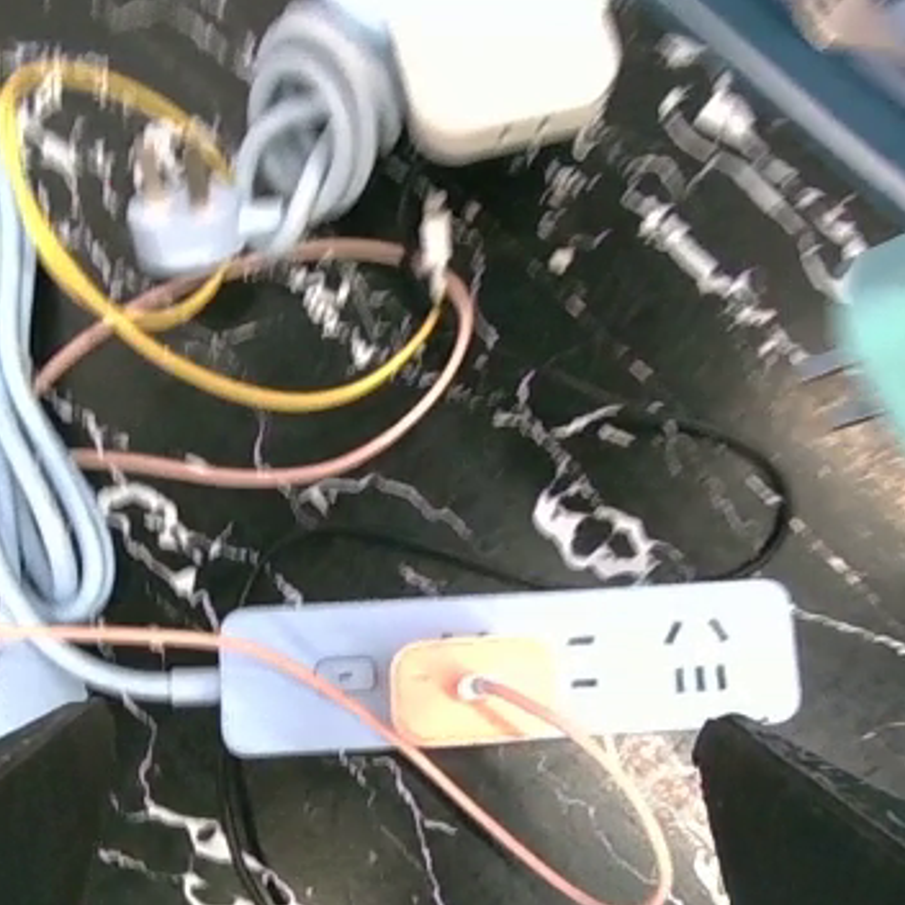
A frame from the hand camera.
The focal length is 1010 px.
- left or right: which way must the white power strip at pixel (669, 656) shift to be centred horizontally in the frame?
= left
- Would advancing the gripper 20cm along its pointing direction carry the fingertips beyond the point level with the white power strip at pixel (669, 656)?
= yep
